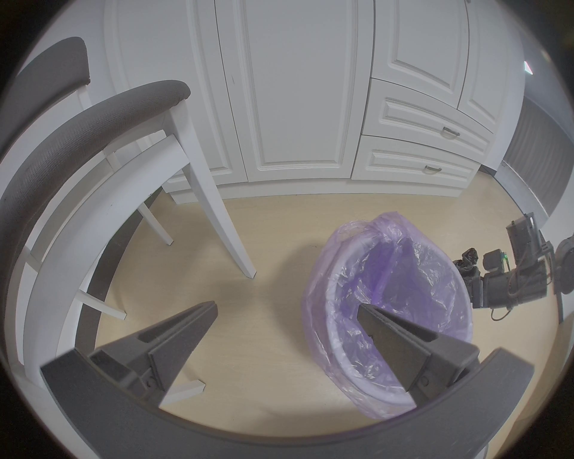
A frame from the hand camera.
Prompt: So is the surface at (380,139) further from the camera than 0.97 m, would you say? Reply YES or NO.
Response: NO

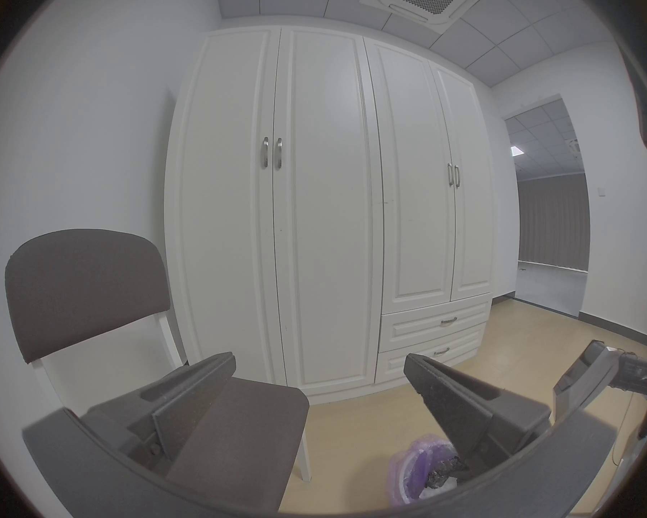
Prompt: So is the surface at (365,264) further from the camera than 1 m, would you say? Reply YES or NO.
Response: NO

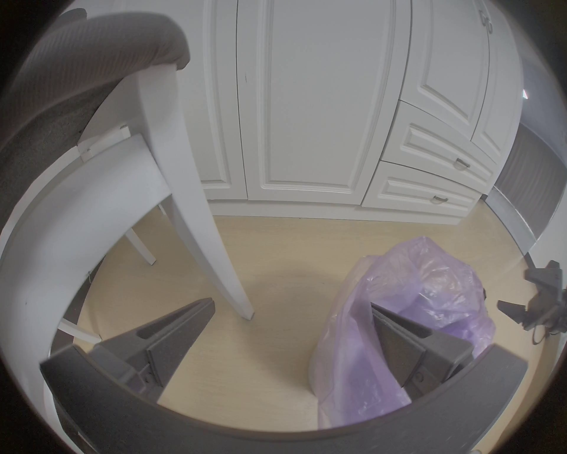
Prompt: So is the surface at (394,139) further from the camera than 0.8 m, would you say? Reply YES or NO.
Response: NO

